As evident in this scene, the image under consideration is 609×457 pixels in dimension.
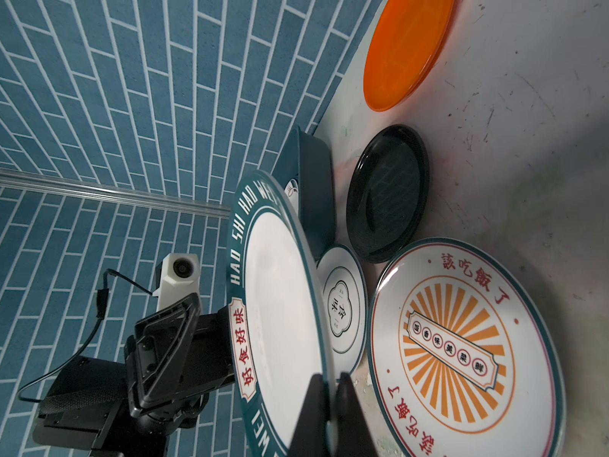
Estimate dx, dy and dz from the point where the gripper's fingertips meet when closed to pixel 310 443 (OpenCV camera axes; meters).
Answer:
(-0.006, -0.004, -0.030)

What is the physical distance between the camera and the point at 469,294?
0.626 ft

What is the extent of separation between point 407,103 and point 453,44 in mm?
67

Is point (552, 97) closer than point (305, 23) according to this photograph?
Yes

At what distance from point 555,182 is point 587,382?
111 millimetres

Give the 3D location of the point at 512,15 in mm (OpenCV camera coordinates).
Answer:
(165, -158, 196)

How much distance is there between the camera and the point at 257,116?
0.62 meters

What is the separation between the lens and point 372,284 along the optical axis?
32.3 cm

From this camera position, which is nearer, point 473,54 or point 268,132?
point 473,54

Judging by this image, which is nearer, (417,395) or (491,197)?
(491,197)

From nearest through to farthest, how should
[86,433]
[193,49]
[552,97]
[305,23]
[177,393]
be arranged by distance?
[552,97] → [177,393] → [86,433] → [305,23] → [193,49]

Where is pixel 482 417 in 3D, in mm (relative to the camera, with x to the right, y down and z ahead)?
(128, 127, 168)

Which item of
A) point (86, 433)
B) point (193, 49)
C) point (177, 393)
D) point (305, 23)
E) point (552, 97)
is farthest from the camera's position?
point (193, 49)

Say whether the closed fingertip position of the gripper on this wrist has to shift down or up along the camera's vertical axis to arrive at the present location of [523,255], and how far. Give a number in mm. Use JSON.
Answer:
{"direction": "up", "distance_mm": 37}

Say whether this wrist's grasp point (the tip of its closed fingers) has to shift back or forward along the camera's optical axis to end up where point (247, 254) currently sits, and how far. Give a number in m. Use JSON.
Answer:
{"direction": "forward", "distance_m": 0.113}

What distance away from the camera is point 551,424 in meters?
0.13

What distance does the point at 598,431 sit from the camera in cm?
11.8

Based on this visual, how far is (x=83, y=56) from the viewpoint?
19.83 inches

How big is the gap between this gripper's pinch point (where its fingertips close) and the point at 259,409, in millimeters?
121

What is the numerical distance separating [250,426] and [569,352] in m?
0.21

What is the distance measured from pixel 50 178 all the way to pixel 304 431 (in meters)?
1.03

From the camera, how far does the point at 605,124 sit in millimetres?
134

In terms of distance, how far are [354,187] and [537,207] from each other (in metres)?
0.22

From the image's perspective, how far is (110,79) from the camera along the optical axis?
53.9 centimetres

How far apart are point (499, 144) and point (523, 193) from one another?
44 millimetres

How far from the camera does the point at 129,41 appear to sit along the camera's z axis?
48.2 centimetres

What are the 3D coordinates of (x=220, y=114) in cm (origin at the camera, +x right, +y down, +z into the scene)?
(-18.6, -24.0, 61.1)
